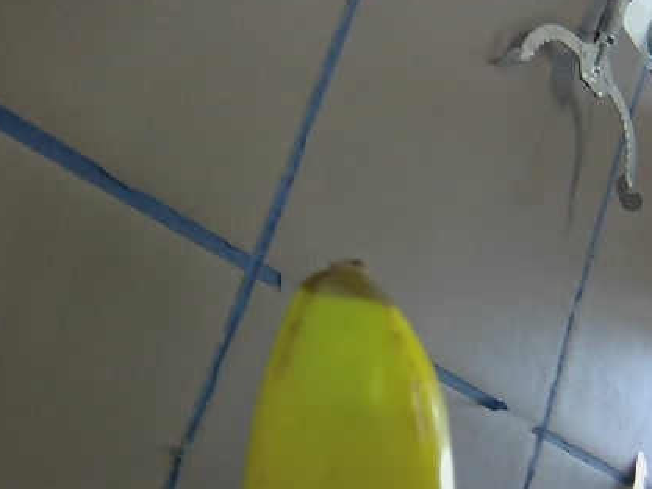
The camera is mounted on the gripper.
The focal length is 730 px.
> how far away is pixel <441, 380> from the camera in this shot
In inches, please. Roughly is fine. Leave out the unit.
22
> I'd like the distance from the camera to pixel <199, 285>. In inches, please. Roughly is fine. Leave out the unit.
15
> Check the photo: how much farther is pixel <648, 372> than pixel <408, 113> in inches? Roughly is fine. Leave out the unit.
14
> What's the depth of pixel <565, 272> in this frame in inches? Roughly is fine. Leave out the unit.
27
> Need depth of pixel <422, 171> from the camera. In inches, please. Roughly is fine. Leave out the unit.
21
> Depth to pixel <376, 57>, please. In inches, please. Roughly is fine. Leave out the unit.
19
